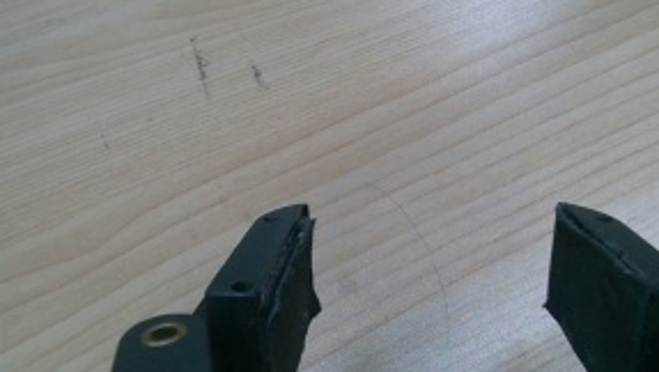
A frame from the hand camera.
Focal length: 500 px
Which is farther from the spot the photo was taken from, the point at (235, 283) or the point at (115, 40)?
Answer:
the point at (115, 40)
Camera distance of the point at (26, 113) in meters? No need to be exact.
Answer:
about 0.22 m
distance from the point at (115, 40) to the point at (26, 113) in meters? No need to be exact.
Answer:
about 0.05 m
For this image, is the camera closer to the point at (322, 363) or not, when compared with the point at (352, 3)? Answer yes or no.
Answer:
yes
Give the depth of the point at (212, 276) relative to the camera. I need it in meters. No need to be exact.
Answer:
about 0.16 m
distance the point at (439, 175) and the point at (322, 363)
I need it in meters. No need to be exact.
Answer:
about 0.07 m
